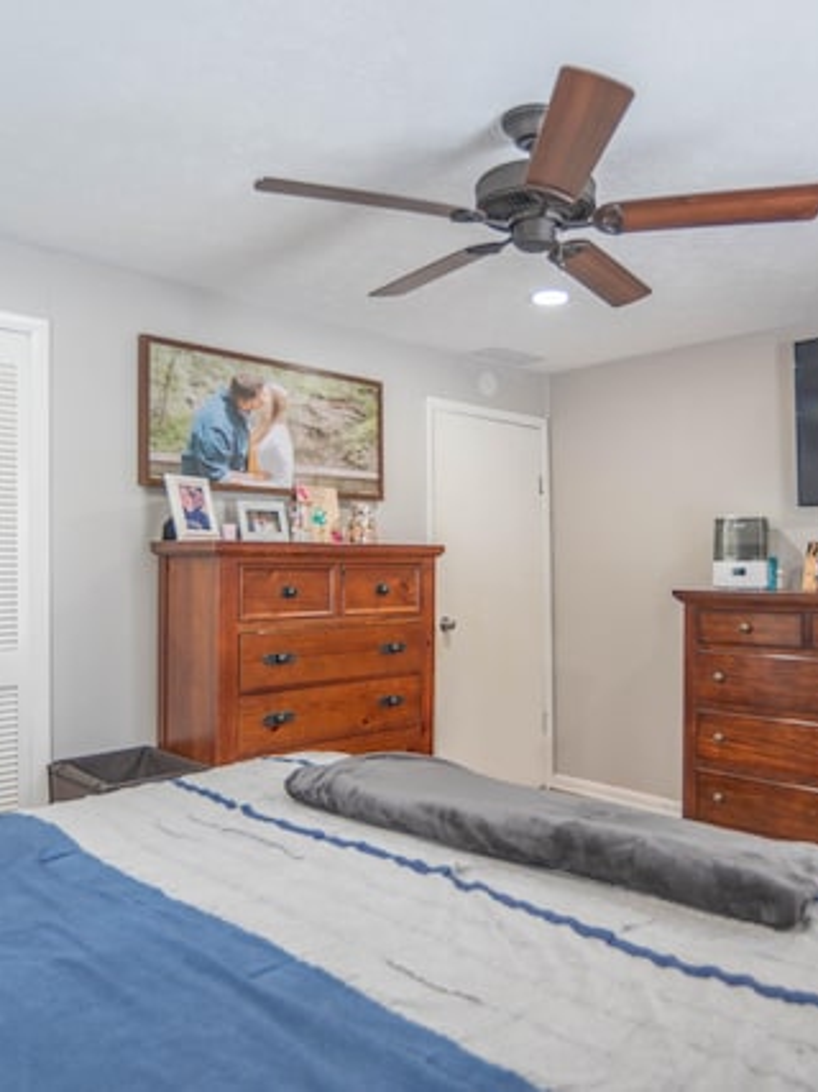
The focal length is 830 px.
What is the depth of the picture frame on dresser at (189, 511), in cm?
312.7
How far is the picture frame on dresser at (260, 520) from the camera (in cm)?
337.5
